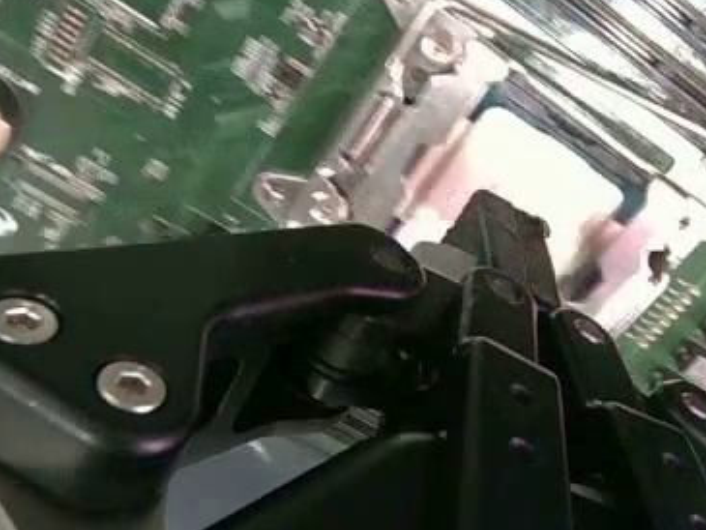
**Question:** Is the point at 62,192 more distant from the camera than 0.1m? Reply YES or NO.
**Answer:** YES

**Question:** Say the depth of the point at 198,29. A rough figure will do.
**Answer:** ~0.17m

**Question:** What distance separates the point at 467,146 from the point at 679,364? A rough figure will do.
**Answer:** ~0.08m

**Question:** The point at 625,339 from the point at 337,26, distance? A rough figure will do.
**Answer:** ~0.11m

